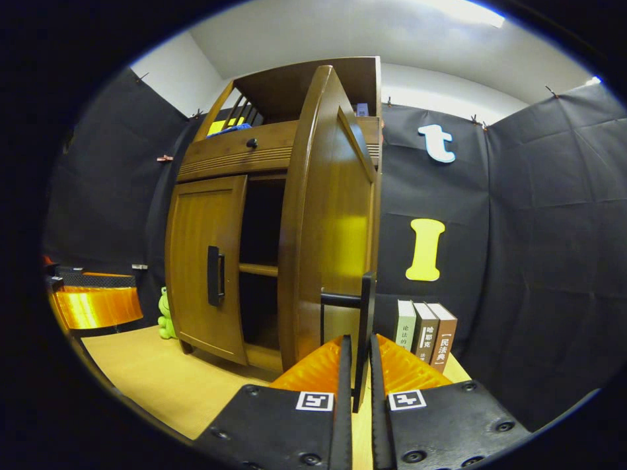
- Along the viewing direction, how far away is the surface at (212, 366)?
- 48.0cm.
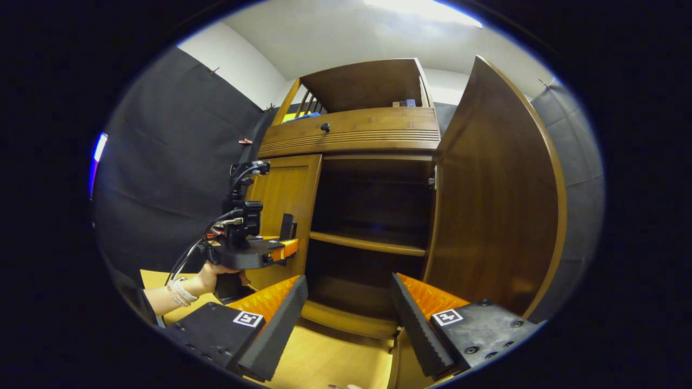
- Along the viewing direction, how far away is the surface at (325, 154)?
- 43.3cm.
